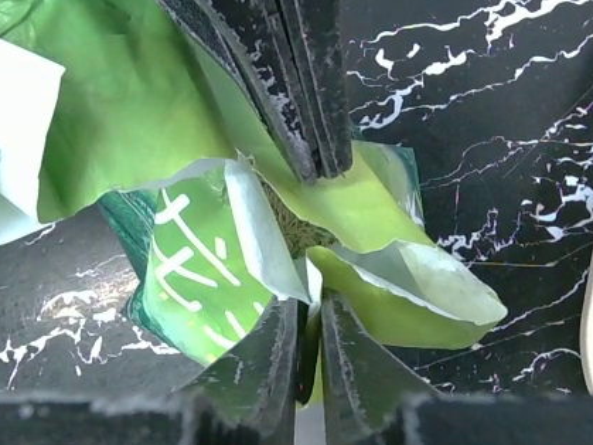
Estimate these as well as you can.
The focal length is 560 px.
(1) Please determine how far apart the spot at (515, 136) and the spot at (160, 172) are. Measure in cm. Format: JSON
Solution: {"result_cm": 28.6}
(2) The spot at (160, 172) is it farther from camera than the spot at (493, 4)? Format: JSON
Solution: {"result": false}
(3) what depth is the spot at (515, 136) at
Measure in cm. Format: JSON
Solution: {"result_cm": 33.9}
